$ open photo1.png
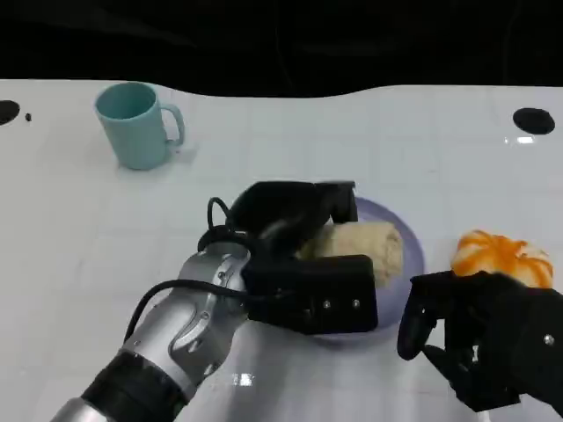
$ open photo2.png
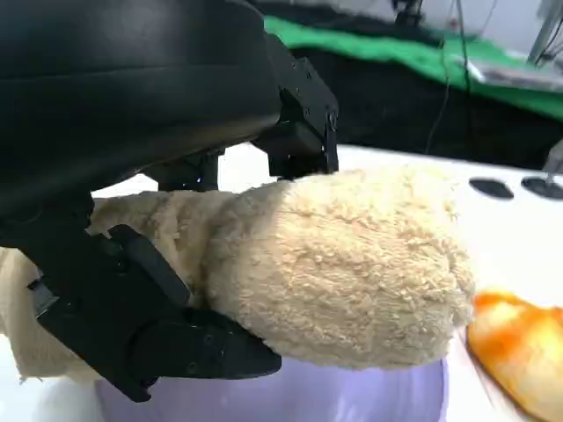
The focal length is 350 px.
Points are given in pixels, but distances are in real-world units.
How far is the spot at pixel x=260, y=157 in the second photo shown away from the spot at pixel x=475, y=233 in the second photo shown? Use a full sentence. The Euclidean distance from the spot at pixel x=260, y=157 in the second photo shown to the spot at pixel x=475, y=233 in the second photo shown measures 246 mm.
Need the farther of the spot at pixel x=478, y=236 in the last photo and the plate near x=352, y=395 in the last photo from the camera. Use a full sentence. When the spot at pixel x=478, y=236 in the last photo and the plate near x=352, y=395 in the last photo are compared by camera distance, the farther is the spot at pixel x=478, y=236 in the last photo.
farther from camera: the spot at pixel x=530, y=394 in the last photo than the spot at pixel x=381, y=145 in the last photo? no
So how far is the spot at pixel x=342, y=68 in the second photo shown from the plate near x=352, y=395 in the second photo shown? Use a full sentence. The 3D distance between the spot at pixel x=342, y=68 in the second photo shown and the plate near x=352, y=395 in the second photo shown comes to 643 mm.
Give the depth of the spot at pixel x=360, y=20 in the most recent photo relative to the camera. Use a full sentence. The photo places the spot at pixel x=360, y=20 in the most recent photo at a depth of 975 mm.
